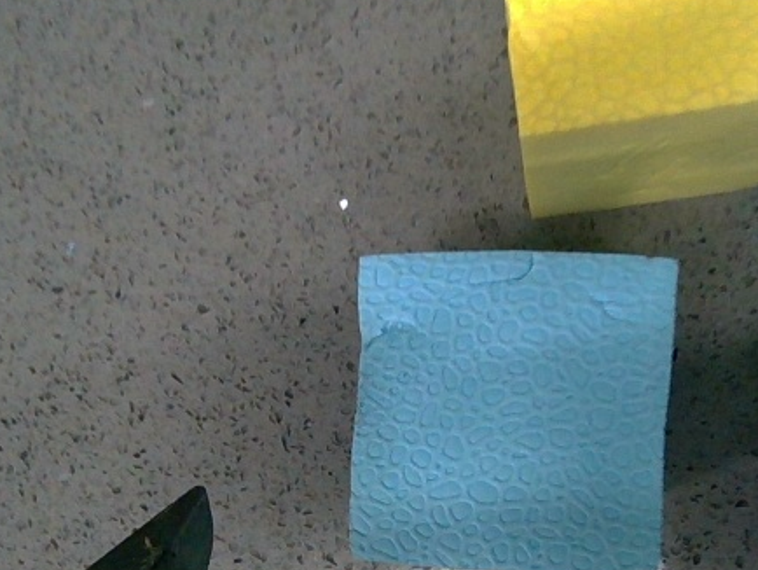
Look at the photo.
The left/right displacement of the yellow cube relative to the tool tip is 3.4 cm right.
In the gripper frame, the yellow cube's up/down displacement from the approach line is 5.5 cm up.
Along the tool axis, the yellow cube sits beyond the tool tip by 4.8 cm.
